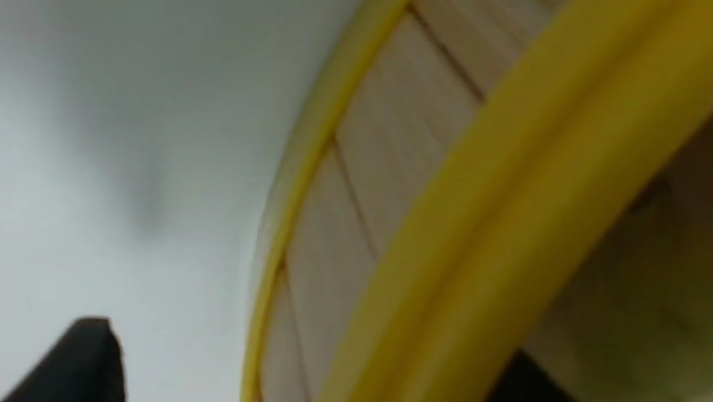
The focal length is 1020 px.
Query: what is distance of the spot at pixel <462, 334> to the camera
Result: 3.1 in
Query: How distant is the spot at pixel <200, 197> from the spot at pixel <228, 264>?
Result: 0.4 in
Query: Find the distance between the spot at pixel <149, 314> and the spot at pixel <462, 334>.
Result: 2.9 in
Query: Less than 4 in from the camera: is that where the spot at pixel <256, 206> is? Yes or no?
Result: No
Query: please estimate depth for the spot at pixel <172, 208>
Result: 5.4 in
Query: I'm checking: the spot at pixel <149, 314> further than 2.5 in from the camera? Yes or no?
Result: Yes
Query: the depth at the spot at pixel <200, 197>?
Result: 5.4 in
